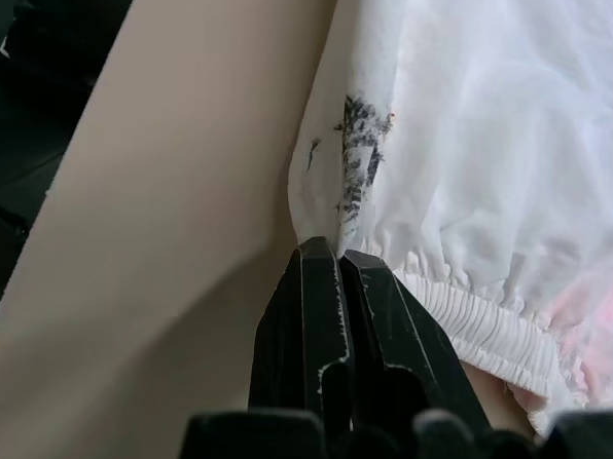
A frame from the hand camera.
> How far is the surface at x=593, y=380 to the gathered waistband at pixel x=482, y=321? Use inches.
2.6 inches
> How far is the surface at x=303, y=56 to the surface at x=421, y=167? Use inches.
1.9 inches
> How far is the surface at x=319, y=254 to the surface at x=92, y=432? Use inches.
2.8 inches
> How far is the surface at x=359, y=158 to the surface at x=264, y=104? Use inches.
1.7 inches
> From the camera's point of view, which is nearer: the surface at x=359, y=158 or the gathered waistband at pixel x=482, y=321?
The surface at x=359, y=158
